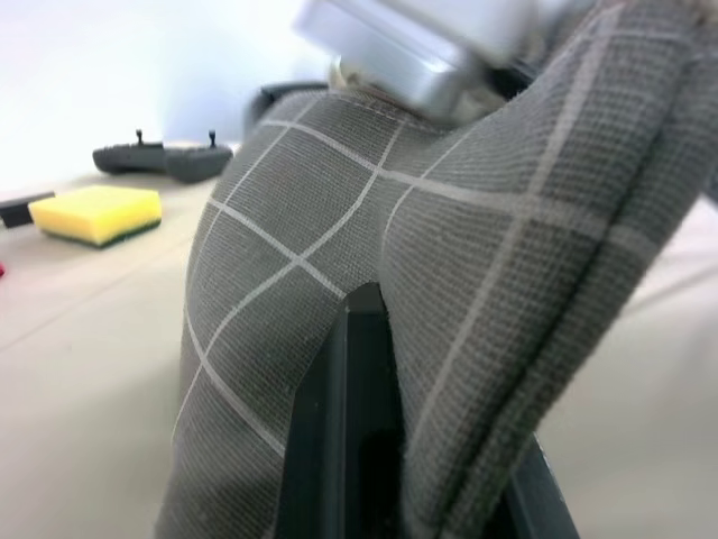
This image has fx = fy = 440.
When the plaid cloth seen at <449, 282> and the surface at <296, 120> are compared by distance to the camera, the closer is the plaid cloth seen at <449, 282>.
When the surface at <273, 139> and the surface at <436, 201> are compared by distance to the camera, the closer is the surface at <436, 201>.
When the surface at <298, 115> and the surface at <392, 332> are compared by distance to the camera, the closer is the surface at <392, 332>.
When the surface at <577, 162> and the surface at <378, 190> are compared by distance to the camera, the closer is the surface at <577, 162>.
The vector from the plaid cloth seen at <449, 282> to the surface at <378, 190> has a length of 5.1 cm.
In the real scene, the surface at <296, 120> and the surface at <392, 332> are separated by 7.7 cm, point to point.
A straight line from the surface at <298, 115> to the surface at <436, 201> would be 6.7 cm long.
